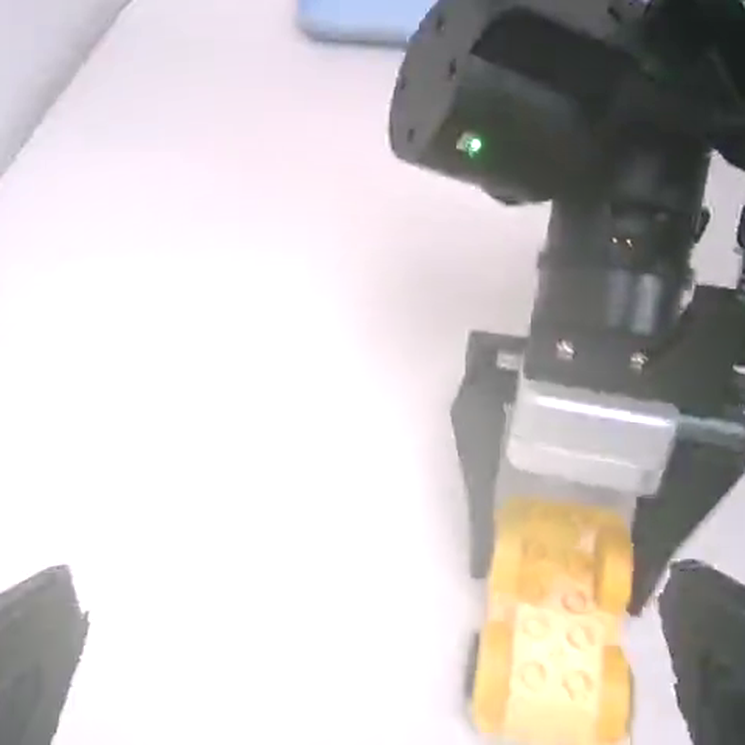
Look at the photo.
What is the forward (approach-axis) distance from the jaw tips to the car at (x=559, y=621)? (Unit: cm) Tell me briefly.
Approximately 9.4 centimetres.
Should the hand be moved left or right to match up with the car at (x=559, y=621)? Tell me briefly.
Easy: right.
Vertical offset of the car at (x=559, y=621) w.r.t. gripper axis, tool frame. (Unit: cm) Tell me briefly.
Roughly 11.1 centimetres down.
